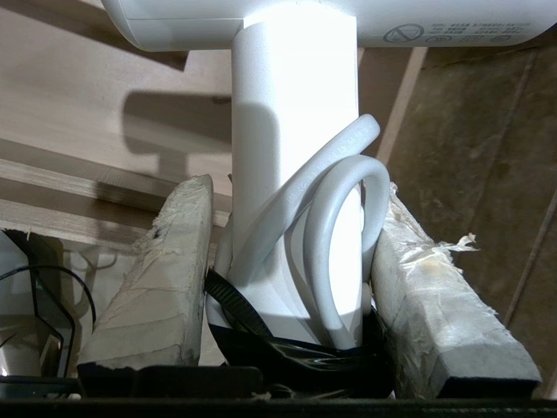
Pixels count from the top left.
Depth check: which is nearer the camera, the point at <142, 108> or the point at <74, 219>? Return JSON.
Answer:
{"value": "point at <74, 219>"}
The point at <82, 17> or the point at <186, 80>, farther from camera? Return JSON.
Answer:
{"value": "point at <186, 80>"}
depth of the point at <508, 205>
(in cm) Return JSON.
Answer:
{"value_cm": 42.2}
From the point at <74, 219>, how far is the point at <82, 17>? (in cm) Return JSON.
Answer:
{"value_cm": 24.0}
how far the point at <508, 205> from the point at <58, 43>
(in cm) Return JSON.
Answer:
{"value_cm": 54.1}
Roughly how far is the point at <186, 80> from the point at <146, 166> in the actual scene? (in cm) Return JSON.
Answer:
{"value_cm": 12.3}
